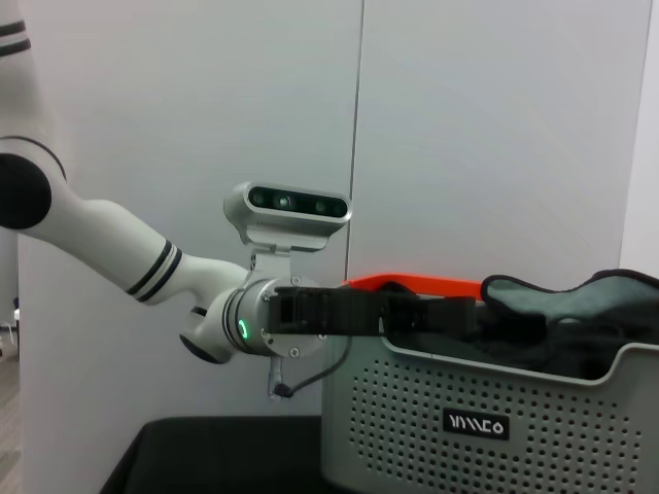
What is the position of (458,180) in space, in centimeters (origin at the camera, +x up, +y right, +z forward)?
(9.4, 16.8, 85.8)

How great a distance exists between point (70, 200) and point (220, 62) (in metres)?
0.382

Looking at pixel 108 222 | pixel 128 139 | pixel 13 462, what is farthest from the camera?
pixel 13 462

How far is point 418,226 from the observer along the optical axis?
0.860 m

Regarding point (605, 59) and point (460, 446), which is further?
point (605, 59)

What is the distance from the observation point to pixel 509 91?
2.789 ft

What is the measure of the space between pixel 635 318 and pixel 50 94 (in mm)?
723

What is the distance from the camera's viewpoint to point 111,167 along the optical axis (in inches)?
31.55

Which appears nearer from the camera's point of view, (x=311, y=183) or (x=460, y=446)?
(x=460, y=446)

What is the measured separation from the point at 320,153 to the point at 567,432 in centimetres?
46.3

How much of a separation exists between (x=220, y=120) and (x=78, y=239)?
0.364 metres

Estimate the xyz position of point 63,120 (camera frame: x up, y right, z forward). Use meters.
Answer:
(0.160, -0.342, 0.787)

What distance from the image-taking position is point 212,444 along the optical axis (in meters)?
0.767

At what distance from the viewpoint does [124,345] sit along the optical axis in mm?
822

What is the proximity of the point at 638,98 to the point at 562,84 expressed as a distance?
0.111 m

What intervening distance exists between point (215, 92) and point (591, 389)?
1.843ft

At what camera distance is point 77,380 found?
820mm

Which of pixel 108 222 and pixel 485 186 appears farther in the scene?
pixel 485 186

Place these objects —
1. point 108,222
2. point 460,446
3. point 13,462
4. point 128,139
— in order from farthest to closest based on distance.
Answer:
point 13,462, point 128,139, point 460,446, point 108,222

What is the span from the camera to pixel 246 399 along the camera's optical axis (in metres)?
0.850

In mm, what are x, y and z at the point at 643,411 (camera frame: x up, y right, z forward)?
(-133, 250, 514)

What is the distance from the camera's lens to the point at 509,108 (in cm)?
85.3

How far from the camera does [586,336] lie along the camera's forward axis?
0.618 meters
